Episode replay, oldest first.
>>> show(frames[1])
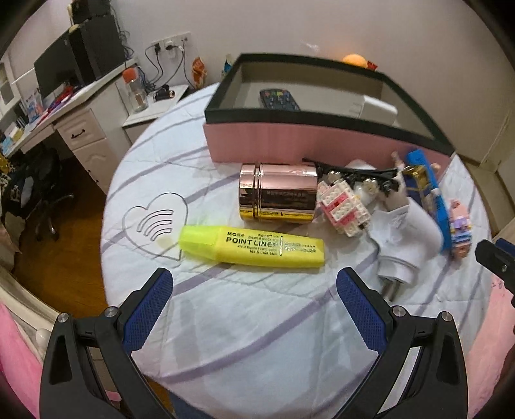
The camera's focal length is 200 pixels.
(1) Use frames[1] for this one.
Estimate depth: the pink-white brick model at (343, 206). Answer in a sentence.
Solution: The pink-white brick model at (343, 206) is at a depth of 117 millimeters.
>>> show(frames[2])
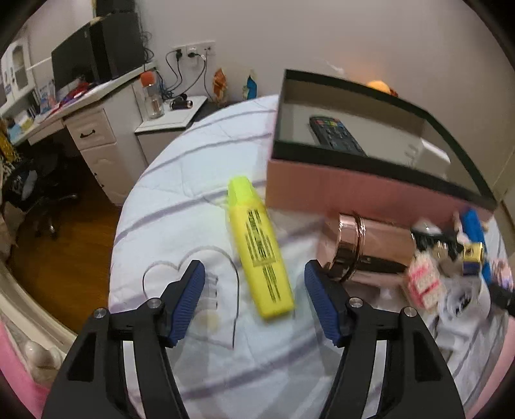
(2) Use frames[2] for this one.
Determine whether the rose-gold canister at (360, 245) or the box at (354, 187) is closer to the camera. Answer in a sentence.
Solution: Between the rose-gold canister at (360, 245) and the box at (354, 187), the one more in the foreground is the rose-gold canister.
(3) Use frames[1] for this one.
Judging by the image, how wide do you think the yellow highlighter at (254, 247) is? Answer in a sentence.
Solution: The physical width of the yellow highlighter at (254, 247) comes out to 25 millimeters.
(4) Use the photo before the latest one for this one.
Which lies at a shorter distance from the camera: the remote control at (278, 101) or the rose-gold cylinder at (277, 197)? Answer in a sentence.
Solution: Between the remote control at (278, 101) and the rose-gold cylinder at (277, 197), the one that comes first in depth is the rose-gold cylinder.
